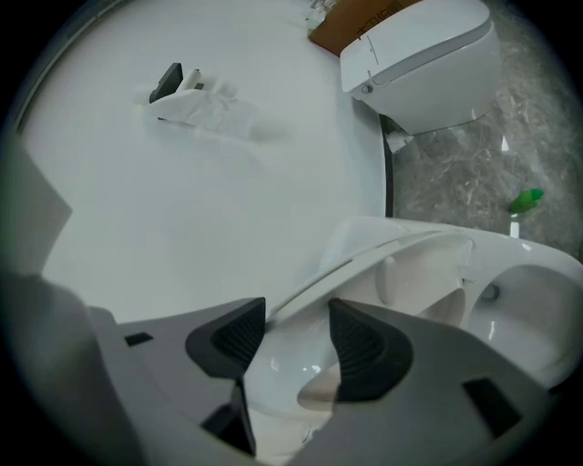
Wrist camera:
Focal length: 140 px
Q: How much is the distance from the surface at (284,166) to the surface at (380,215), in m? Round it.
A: It comes to 0.57 m.
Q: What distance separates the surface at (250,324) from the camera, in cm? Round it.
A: The camera is 7 cm from the surface at (250,324).
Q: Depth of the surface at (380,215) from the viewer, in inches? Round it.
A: Depth: 27 in.
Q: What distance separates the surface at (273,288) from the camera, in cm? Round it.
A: Looks like 44 cm.
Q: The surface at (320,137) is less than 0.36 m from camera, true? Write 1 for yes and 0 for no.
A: 0
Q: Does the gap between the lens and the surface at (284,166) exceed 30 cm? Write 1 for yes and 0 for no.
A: 1
